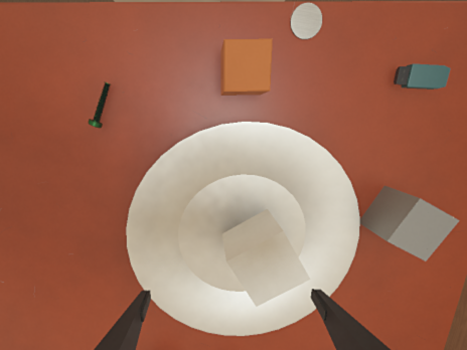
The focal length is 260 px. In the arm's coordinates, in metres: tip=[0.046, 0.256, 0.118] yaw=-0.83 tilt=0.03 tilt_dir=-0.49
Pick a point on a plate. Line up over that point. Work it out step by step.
Plate: pixel (226, 196)
Where the gripper would land: (216, 207)
Error right in the picture ~ 0.010 m
Error up in the picture ~ 0.010 m
Picture right, in the arm's axes = (cos(yaw), sin(yaw)) = (cos(-0.83), sin(-0.83)) = (0.675, -0.738)
Picture up, in the arm's axes = (-sin(yaw), cos(yaw)) = (0.738, 0.675)
Move = error right * picture right + error up * picture up = 0.010 * (0.675, -0.738) + 0.010 * (0.738, 0.675) = (0.014, -0.001) m
New position = tip + move = (0.046, 0.256) + (0.014, -0.001) = (0.060, 0.255) m
Length of the move = sqrt(0.014**2 + (-0.001)**2) = 0.014 m
Lined up before the move (within 0.02 m)? 0.014 < 0.02, so yes
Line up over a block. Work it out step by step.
Block: pixel (263, 257)
Where the gripper would land: (216, 207)
Error right in the picture ~ 0.034 m
Error up in the picture ~ -0.026 m
Picture right, in the arm's axes = (cos(yaw), sin(yaw)) = (cos(-0.83), sin(-0.83)) = (0.675, -0.738)
Picture up, in the arm's axes = (-sin(yaw), cos(yaw)) = (0.738, 0.675)
Move = error right * picture right + error up * picture up = 0.034 * (0.675, -0.738) + (-0.026) * (0.738, 0.675) = (0.004, -0.043) m
New position = tip + move = (0.046, 0.256) + (0.004, -0.043) = (0.050, 0.213) m
Length of the move = sqrt(0.004**2 + (-0.043)**2) = 0.043 m
Lined up before the move (within 0.02 m)? 0.043 >= 0.02, so no
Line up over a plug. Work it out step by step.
Plug: pixel (422, 76)
Where the gripper would land: (216, 207)
Error right in the picture ~ 0.173 m
Error up in the picture ~ 0.115 m
Picture right, in the arm's axes = (cos(yaw), sin(yaw)) = (cos(-0.83), sin(-0.83)) = (0.675, -0.738)
Picture up, in the arm's axes = (-sin(yaw), cos(yaw)) = (0.738, 0.675)
Move = error right * picture right + error up * picture up = 0.173 * (0.675, -0.738) + 0.115 * (0.738, 0.675) = (0.202, -0.050) m
New position = tip + move = (0.046, 0.256) + (0.202, -0.050) = (0.248, 0.206) m
Length of the move = sqrt(0.202**2 + (-0.050)**2) = 0.208 m
Lined up before the move (within 0.02 m)? 0.208 >= 0.02, so no
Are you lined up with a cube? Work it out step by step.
Cube: pixel (408, 222)
Where the gripper would land: (216, 207)
Error right in the picture ~ 0.159 m
Error up in the picture ~ -0.003 m
Picture right, in the arm's axes = (cos(yaw), sin(yaw)) = (cos(-0.83), sin(-0.83)) = (0.675, -0.738)
Picture up, in the arm's axes = (-sin(yaw), cos(yaw)) = (0.738, 0.675)
Move = error right * picture right + error up * picture up = 0.159 * (0.675, -0.738) + (-0.003) * (0.738, 0.675) = (0.105, -0.119) m
New position = tip + move = (0.046, 0.256) + (0.105, -0.119) = (0.151, 0.137) m
Length of the move = sqrt(0.105**2 + (-0.119)**2) = 0.159 m
Lined up (within 0.02 m)? 0.159 >= 0.02, so no
